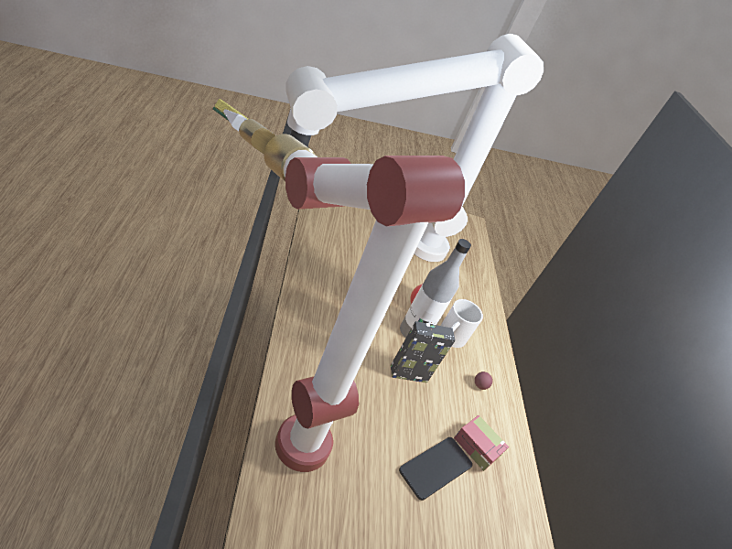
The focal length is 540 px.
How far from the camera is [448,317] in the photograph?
53.24 inches

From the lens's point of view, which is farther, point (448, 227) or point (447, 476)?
point (448, 227)

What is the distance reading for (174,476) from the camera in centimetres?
75.9

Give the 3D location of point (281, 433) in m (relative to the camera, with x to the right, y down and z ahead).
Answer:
(-0.158, 0.297, 1.017)

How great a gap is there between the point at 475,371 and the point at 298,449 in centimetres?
52.5

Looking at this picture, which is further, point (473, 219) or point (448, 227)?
point (473, 219)

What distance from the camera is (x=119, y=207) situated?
89.08 inches

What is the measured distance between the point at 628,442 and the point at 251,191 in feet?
6.30

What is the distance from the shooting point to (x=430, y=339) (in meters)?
1.15

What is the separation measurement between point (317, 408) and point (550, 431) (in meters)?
1.10

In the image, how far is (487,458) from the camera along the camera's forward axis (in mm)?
1120

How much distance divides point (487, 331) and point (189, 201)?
1.55 meters

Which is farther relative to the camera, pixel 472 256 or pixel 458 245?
pixel 472 256

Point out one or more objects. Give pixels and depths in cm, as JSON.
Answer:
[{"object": "box", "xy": [480, 442], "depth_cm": 113.6}, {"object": "mug", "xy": [461, 325], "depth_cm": 132.5}, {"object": "phone", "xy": [435, 468], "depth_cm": 109.8}]

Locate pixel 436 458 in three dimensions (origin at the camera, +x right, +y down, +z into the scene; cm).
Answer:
(14.5, 37.8, 111.5)

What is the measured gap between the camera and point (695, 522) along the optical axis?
3.735 feet

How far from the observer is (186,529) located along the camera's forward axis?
1.47 meters

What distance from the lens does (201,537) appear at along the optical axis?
4.810ft
